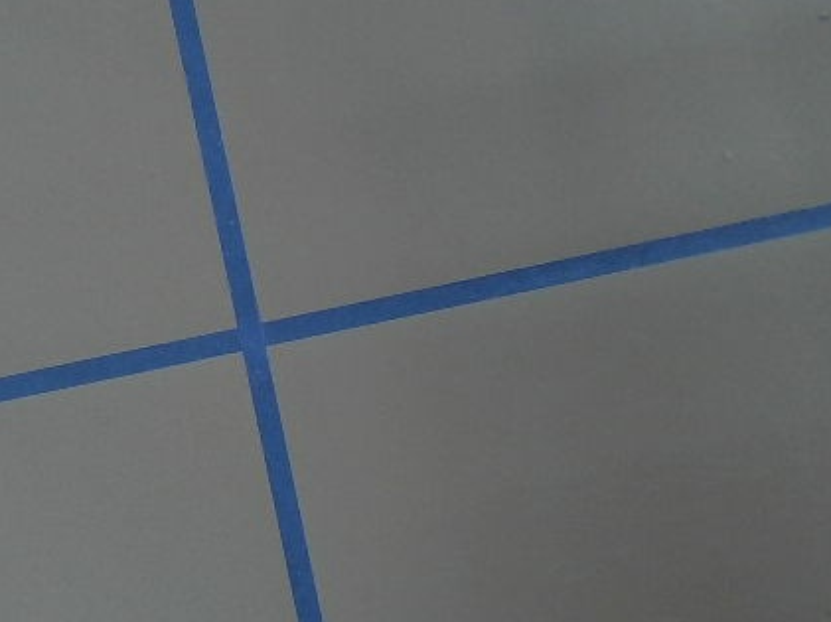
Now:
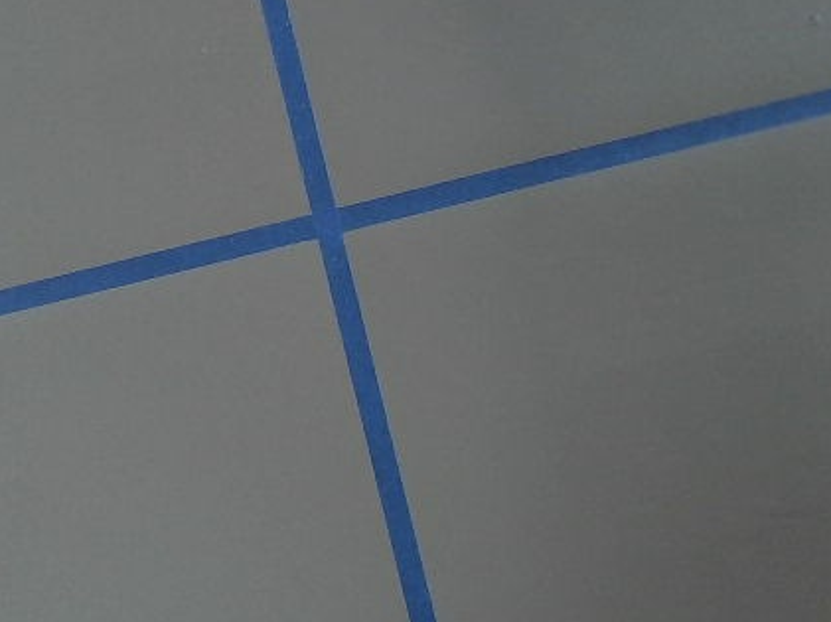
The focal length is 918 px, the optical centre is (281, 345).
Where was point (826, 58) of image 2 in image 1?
[735, 193]
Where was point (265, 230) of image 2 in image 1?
[192, 341]
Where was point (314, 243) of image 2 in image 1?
[239, 356]
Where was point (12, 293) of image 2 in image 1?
out of view
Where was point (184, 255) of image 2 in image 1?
[113, 363]
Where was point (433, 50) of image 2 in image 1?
[358, 174]
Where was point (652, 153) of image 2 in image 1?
[565, 279]
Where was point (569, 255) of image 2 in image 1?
[482, 376]
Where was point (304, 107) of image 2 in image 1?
[233, 225]
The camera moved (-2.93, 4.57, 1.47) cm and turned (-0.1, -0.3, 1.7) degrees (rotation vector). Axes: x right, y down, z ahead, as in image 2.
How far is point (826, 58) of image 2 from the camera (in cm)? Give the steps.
In image 1: (735, 193)
Lens distortion: small
Corrected for the turn = (735, 193) rotated by (0.1, 0.3, -1.7) degrees = (736, 177)
Parallax in y = 177 − 58 = 119 px
Pixels from centre = 177 − 345 = -168 px
Depth = (focal length × move down − pixels from centre × move ahead) / parallax = (918 × 4.57 − (-168) × 1.47) / 119 = (4195.26 − (-246.96)) / 119 = 4442.22 / 119 = 37.3 cm
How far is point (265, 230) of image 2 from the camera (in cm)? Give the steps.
In image 1: (192, 341)
Lens distortion: small
Corrected for the turn = (192, 341) rotated by (0.1, 0.3, -1.7) degrees = (197, 342)
Parallax in y = 342 − 230 = 112 px
Pixels from centre = 342 − 345 = -3 px
Depth = (focal length × move down − pixels from centre × move ahead) / parallax = (918 × 4.57 − (-3) × 1.47) / 112 = (4195.26 − (-4.41)) / 112 = 4199.67 / 112 = 37.5 cm
